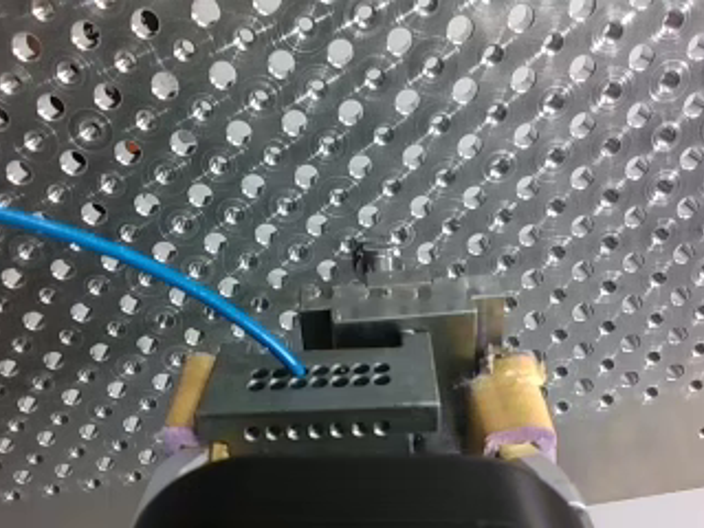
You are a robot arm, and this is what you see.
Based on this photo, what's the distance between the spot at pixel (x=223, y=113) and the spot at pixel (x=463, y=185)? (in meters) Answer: 0.09 m.
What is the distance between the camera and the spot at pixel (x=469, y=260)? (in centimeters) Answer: 26 cm.
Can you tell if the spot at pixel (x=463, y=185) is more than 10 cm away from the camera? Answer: Yep.
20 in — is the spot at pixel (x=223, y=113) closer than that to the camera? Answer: Yep.
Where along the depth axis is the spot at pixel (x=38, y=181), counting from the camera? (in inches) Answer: 9 in.
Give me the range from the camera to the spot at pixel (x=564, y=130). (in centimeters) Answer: 24 cm.
